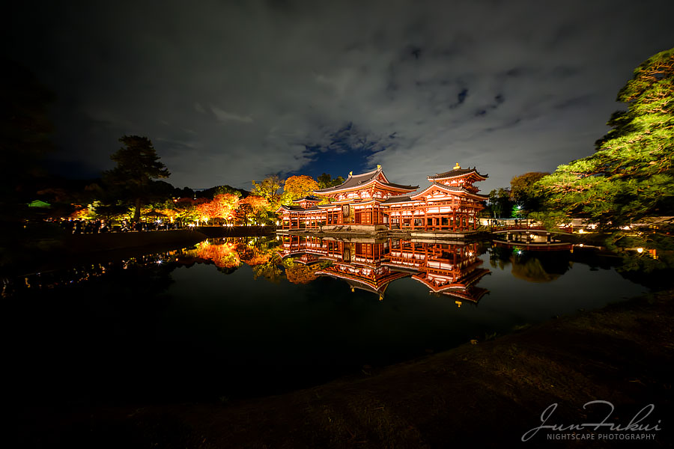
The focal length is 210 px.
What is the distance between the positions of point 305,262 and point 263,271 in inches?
106

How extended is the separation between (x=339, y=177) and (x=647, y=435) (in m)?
45.3

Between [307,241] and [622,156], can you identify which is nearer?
[622,156]

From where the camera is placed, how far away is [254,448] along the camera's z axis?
64.9 inches

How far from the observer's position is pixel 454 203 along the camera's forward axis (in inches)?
843

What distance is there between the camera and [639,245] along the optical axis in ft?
16.0

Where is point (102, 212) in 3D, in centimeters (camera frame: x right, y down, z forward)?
(-2025, -100, 1848)

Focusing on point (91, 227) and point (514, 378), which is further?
point (91, 227)

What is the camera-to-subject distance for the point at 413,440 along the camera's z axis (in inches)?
66.0

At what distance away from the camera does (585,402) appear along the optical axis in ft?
6.57

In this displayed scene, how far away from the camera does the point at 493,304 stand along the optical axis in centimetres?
590

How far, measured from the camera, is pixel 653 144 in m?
4.73

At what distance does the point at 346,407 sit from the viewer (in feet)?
6.93

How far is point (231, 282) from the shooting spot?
27.7ft

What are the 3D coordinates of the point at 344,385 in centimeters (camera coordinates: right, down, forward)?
(9, 214, 285)

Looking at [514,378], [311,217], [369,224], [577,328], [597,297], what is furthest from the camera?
[311,217]

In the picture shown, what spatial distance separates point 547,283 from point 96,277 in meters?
17.3

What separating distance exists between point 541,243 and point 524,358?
60.8ft

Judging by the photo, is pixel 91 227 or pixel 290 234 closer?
pixel 91 227

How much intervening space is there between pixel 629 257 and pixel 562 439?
613cm

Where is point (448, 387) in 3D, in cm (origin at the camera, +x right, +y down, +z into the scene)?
(123, 178, 234)

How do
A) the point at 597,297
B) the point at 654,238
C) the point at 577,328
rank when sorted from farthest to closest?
the point at 597,297 > the point at 654,238 > the point at 577,328

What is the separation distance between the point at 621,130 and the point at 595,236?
1749cm
